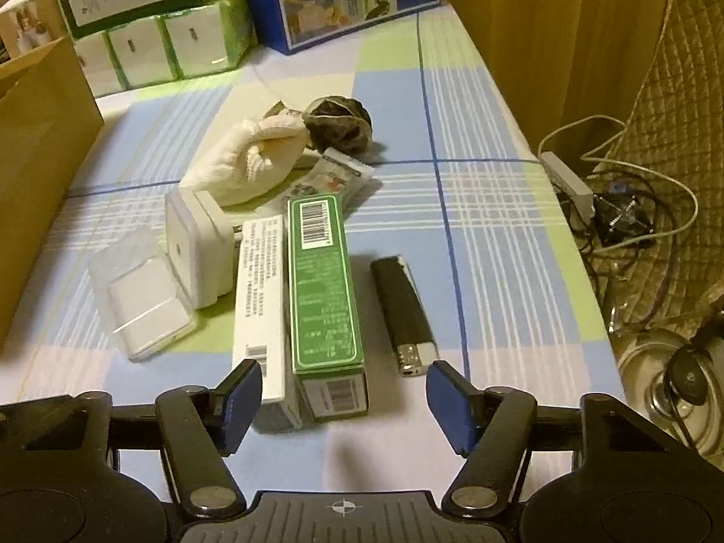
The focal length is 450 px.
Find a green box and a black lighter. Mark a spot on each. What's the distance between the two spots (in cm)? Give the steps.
Green box: at (323, 292), depth ≈ 21.1 cm
Black lighter: at (402, 308), depth ≈ 25.8 cm
Gap across the image ≈ 4.5 cm
Depth gap = 25.8 − 21.1 = 4.7 cm
Straight-line distance = √(gap across the image² + depth gap²) = √(4.5² + 4.7²) = 6.5 cm
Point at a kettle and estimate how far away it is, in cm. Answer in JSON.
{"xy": [665, 387], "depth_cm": 32.8}
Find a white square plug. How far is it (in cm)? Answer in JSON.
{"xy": [192, 247], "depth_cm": 25.2}
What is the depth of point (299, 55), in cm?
52.4
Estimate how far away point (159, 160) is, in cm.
40.9
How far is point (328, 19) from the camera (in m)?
0.522
